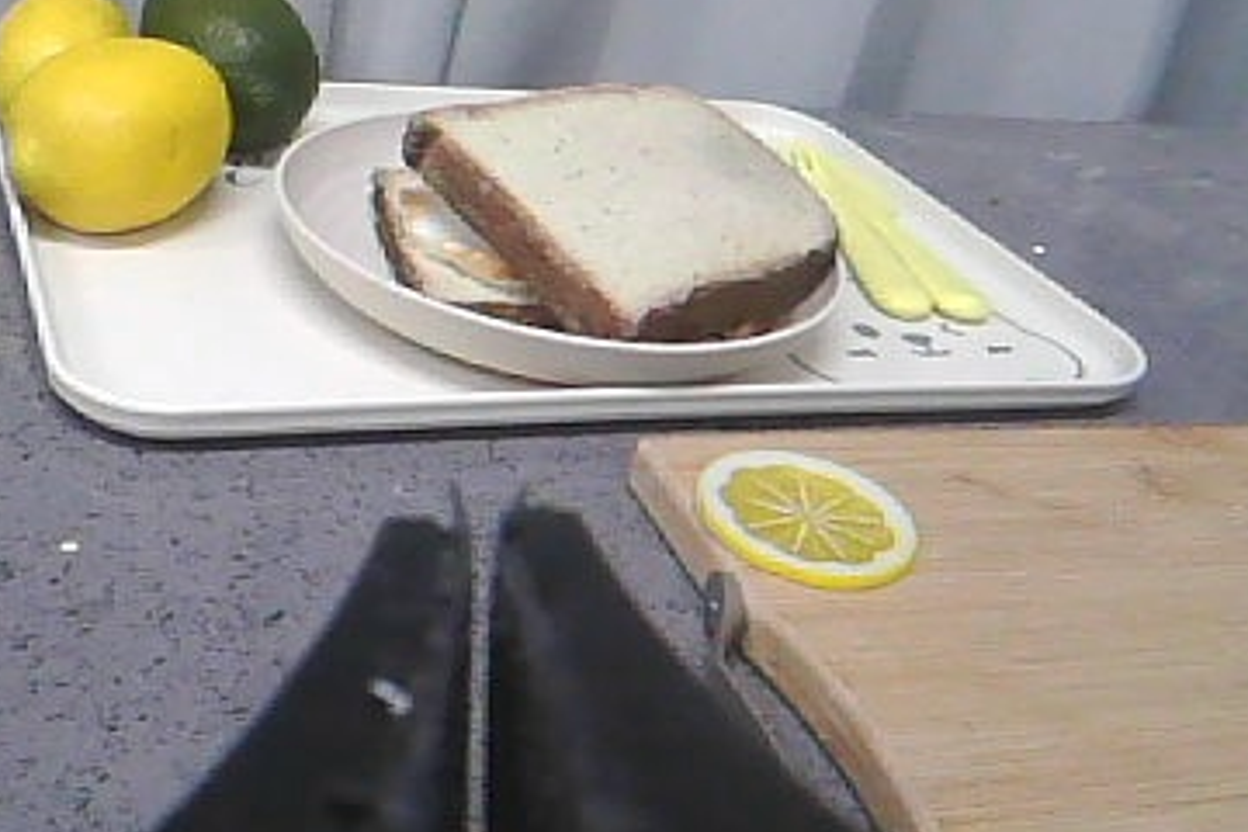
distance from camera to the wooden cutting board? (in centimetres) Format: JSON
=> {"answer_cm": 41.7}
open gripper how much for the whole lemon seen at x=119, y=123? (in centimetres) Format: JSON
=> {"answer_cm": 7.5}
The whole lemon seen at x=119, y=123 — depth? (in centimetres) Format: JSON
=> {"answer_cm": 54.6}
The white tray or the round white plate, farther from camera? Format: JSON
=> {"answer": "round white plate"}
